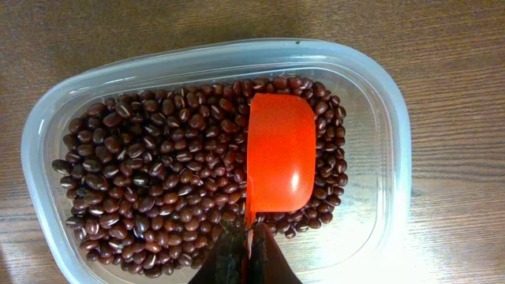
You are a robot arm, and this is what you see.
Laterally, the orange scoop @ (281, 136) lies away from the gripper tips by 0.013 m to the right.
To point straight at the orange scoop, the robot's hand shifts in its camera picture up.
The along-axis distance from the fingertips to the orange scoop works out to 0.029 m.
